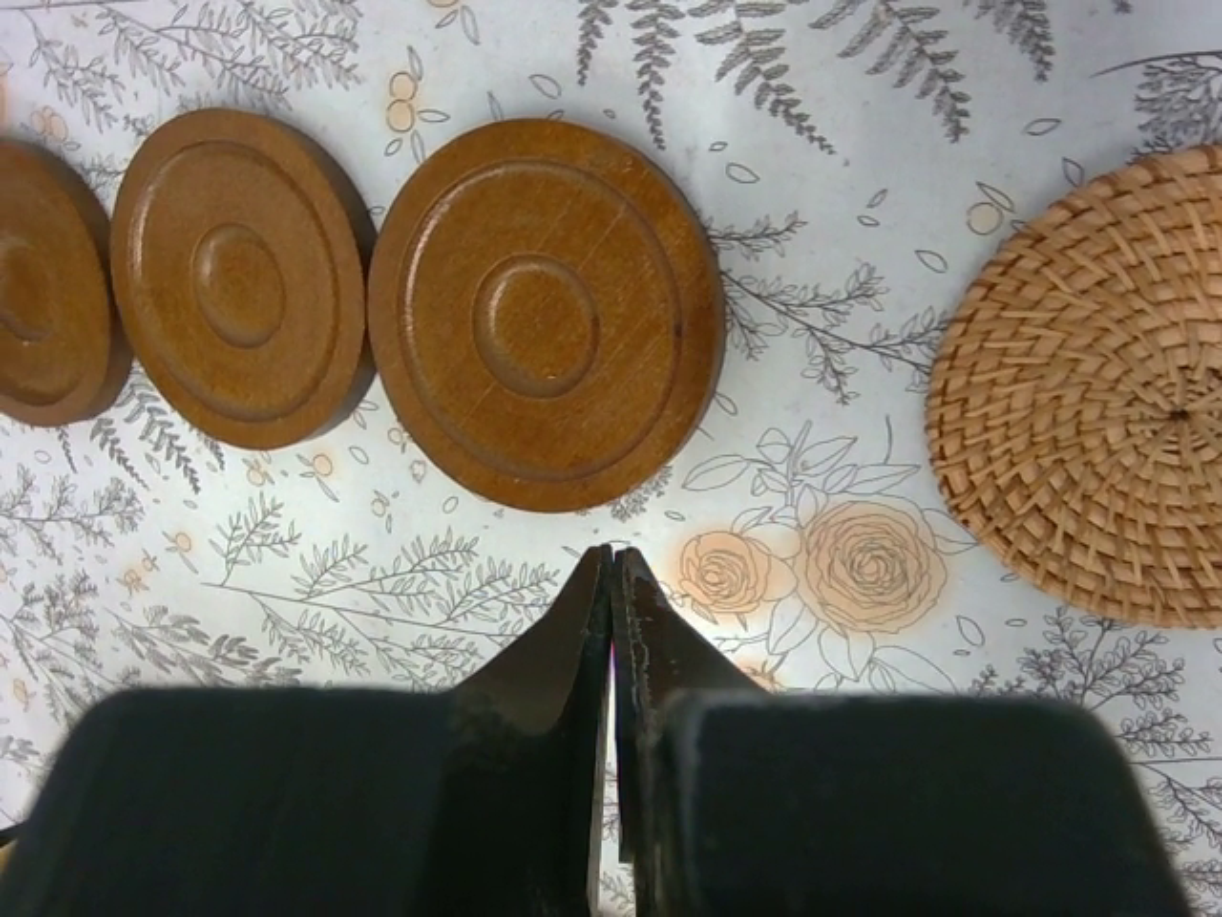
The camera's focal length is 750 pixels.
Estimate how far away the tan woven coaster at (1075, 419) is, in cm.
17.6
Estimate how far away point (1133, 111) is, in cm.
15.7
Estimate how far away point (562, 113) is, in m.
0.20
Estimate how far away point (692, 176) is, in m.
0.19
